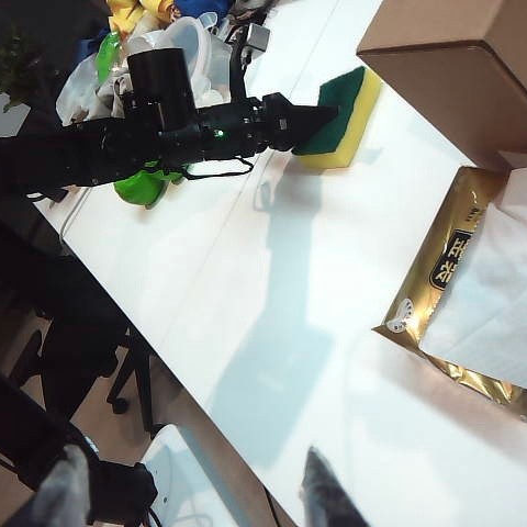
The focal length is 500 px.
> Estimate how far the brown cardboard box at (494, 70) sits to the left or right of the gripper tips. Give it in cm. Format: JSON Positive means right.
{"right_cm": 12.0}
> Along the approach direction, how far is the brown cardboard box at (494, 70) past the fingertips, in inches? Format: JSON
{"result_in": 7.2}
